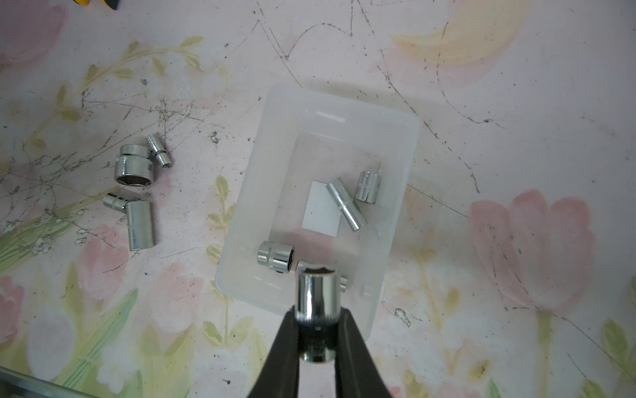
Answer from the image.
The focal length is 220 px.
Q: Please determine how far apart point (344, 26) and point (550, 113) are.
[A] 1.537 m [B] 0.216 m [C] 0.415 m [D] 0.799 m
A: [B]
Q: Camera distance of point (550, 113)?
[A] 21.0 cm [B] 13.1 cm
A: [A]
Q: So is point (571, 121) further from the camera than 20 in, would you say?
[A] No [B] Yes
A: [A]
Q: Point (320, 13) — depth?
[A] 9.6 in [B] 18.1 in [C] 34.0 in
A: [A]
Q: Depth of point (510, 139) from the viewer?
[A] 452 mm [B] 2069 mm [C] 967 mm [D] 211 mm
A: [D]
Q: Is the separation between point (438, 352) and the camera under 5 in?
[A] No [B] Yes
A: [A]
